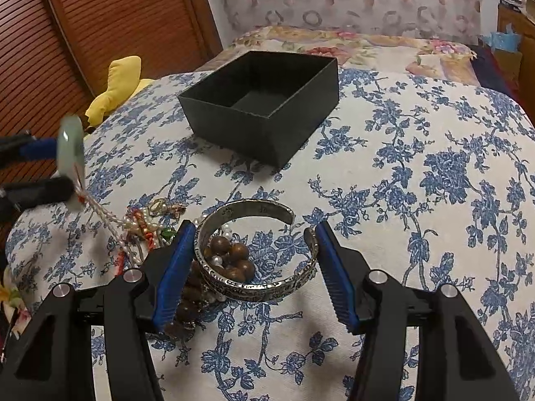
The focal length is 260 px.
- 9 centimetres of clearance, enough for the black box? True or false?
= false
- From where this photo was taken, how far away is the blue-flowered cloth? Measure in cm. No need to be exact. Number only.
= 18
